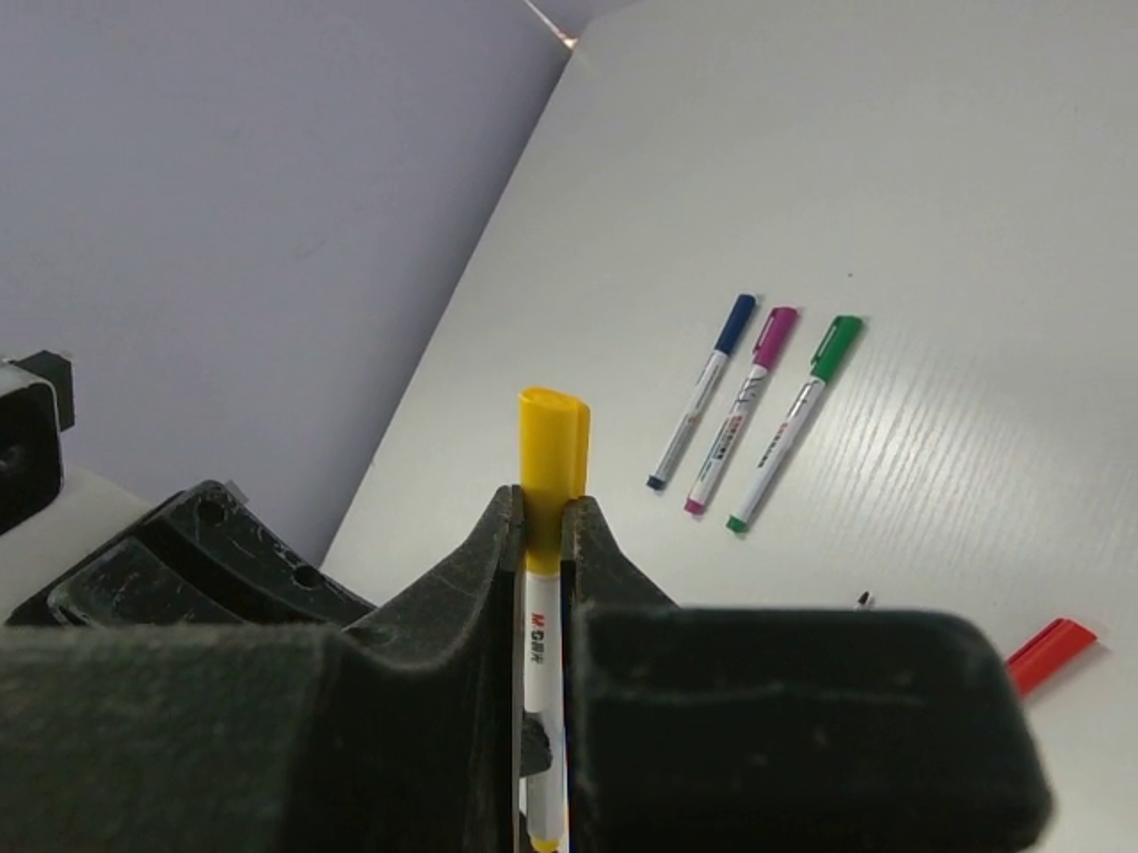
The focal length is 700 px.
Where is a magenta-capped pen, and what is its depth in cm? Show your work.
Position in the image: (779, 320)
Opposite edges: (691, 512), (786, 308)
Apparent size = √((786 - 691)² + (512 - 308)²) = 225 px
Actual size ≈ 14.0 cm
Depth = focal length · actual size / apparent size = 700 · 14.0 / 225 = 43.6 cm
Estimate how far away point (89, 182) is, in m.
0.593
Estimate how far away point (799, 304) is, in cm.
43.7
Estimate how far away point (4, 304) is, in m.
0.573
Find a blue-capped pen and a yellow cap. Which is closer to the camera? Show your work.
Blue-capped pen: pixel (744, 306), depth ≈ 45.9 cm
Yellow cap: pixel (555, 418), depth ≈ 13.8 cm
Compare the depths: 13.8 < 45.9
Closer to the camera: yellow cap
